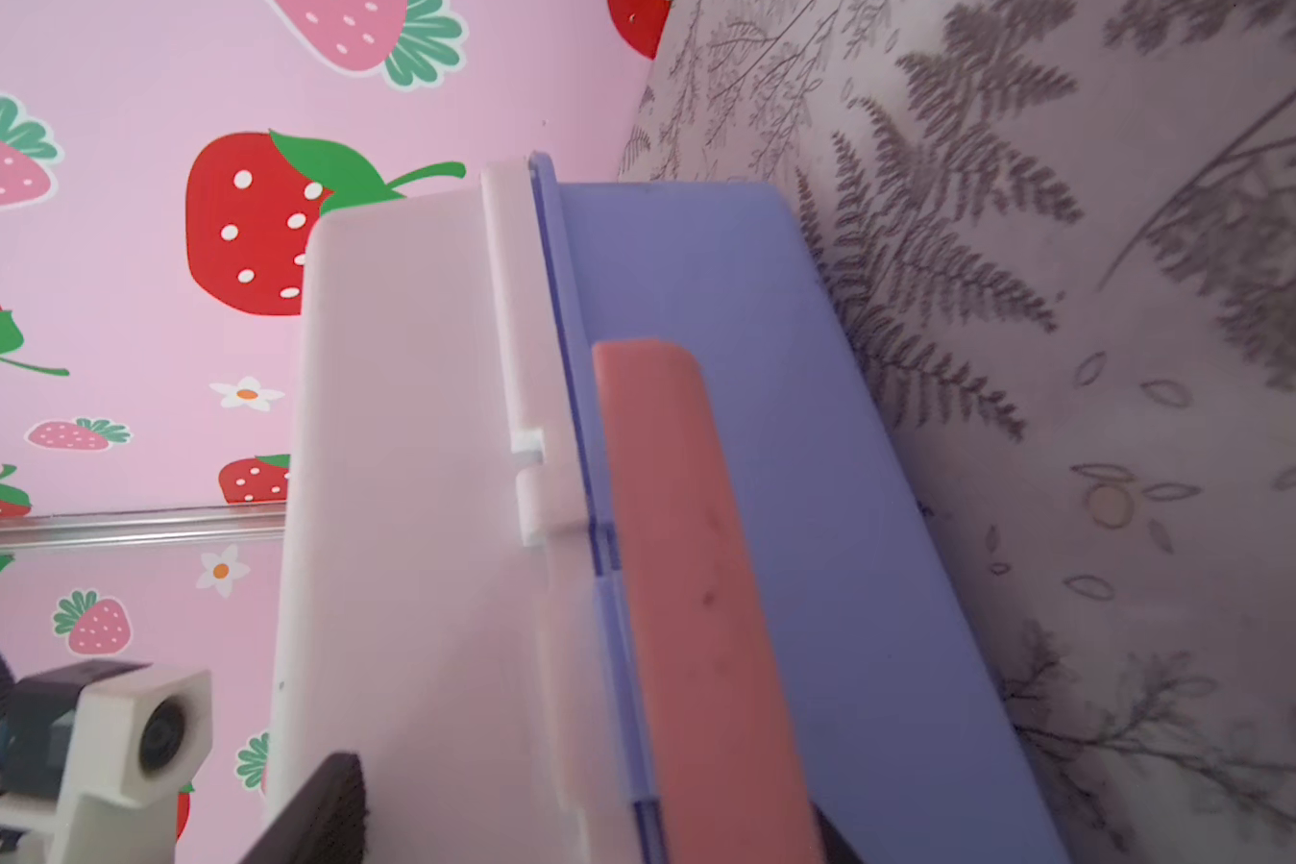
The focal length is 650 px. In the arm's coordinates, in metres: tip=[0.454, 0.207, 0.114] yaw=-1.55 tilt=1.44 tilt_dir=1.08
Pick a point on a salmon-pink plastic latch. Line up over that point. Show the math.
Salmon-pink plastic latch: pixel (744, 845)
Going straight down, the gripper lands at: (545, 793)
Error right in the picture ≈ 0.040 m
Error up in the picture ≈ 0.014 m, after correcting for the viewing angle (in raw pixels, the point is below the landing spot)
Picture right, in the arm's axes = (cos(yaw), sin(yaw)) = (cos(-1.55), sin(-1.55)) = (0.021, -1.000)
Picture up, in the arm's axes = (-sin(yaw), cos(yaw)) = (1.000, 0.021)
Move = error right × picture right + error up × picture up = 0.040 × (0.021, -1.000) + 0.014 × (1.000, 0.021) = (0.015, -0.040) m
Target = tip + move = (0.454, 0.207) + (0.015, -0.040) = (0.469, 0.167) m
Distance to move = √(0.015² + (-0.040)²) = 0.043 m
Lined up to begin with (within 0.02 m)? 0.043 ≥ 0.02, so no
